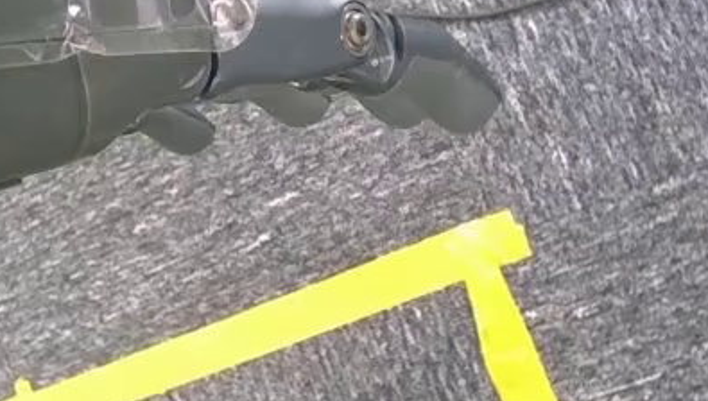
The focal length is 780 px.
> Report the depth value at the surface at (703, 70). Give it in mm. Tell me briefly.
The surface at (703, 70) sits 738 millimetres from the camera.
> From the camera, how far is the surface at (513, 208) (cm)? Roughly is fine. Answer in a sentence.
From the viewpoint of this photo, the surface at (513, 208) is 76 centimetres away.
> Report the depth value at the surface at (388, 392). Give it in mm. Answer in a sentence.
Relative to the camera, the surface at (388, 392) sits at a depth of 758 millimetres.
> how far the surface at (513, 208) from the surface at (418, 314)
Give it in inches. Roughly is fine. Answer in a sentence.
A straight line from the surface at (513, 208) to the surface at (418, 314) would be 5 inches long.
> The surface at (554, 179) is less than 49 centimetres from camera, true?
No
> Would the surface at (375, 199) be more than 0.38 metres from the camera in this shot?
Yes
